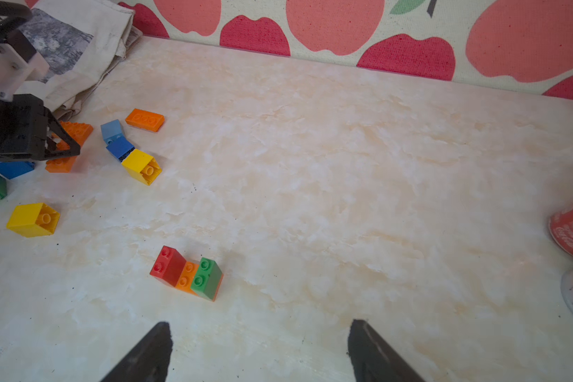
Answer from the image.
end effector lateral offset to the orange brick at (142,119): Left: 21.8 centimeters
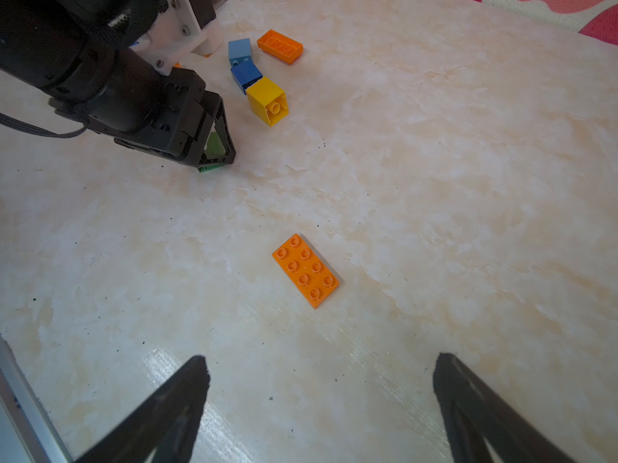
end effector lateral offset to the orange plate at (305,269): Left: 1.4 centimeters
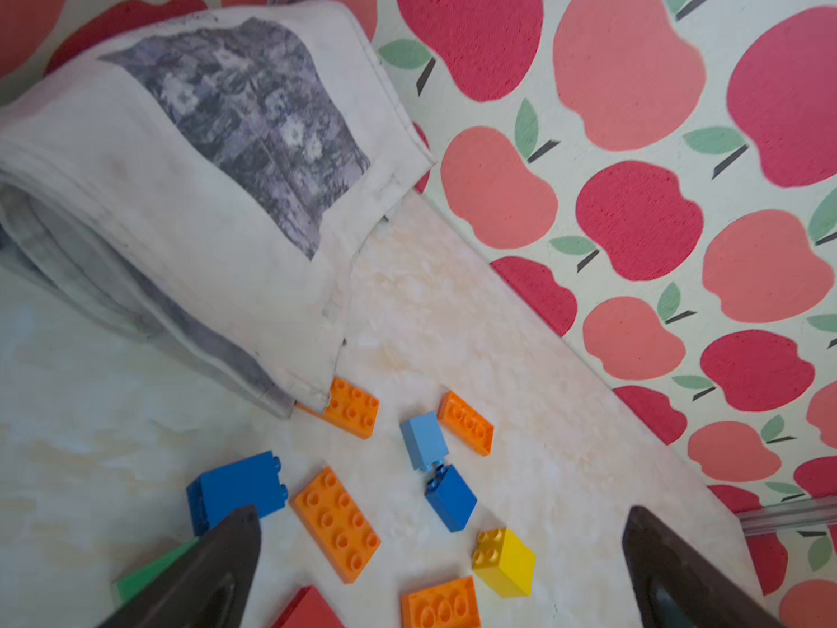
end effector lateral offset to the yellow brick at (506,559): Right: 5.3 centimeters
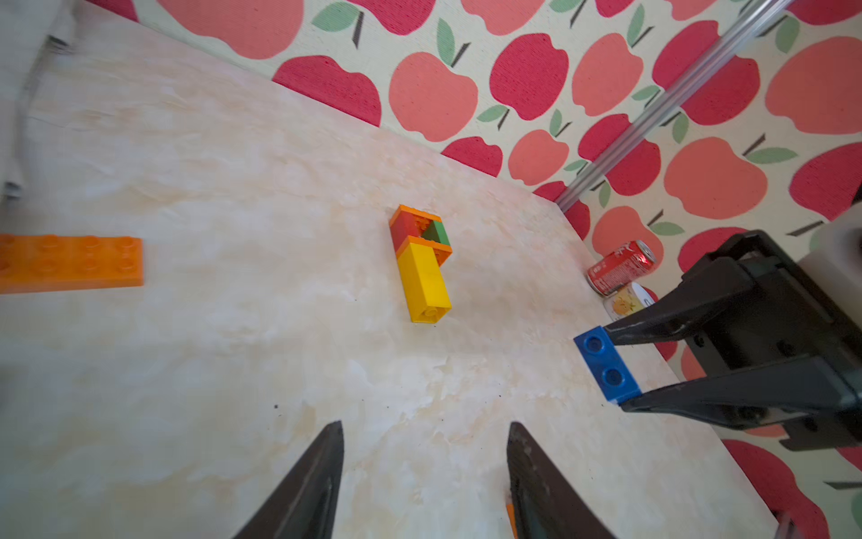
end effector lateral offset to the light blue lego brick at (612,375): Right: 9.1 centimeters
